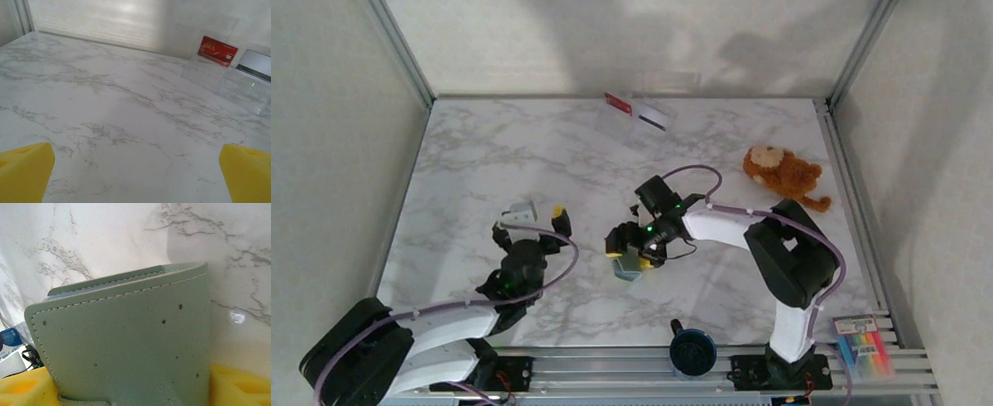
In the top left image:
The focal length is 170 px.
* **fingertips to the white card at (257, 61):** 16.2 inches
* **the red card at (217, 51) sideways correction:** right 7.8 inches
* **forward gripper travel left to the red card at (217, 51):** 13.7 inches
